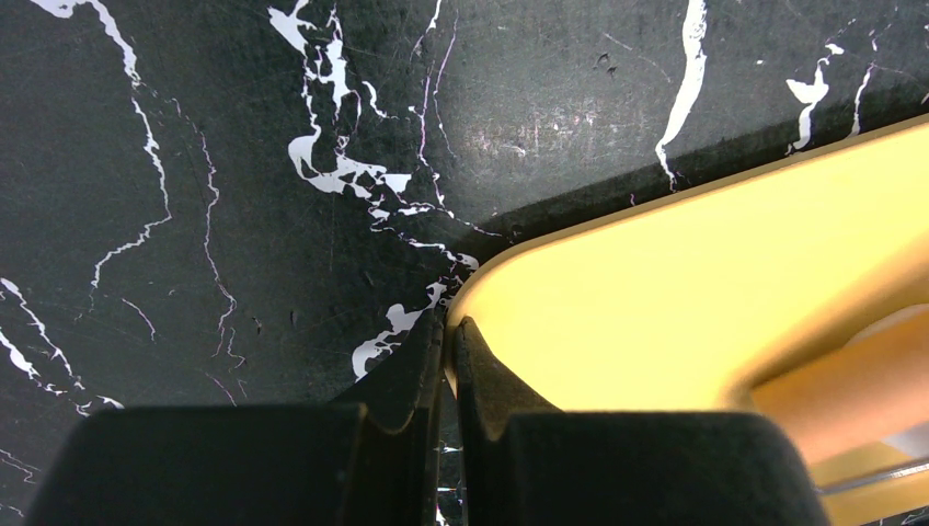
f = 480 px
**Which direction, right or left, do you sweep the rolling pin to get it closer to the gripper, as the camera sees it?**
left

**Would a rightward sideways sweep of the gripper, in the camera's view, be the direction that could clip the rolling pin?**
yes

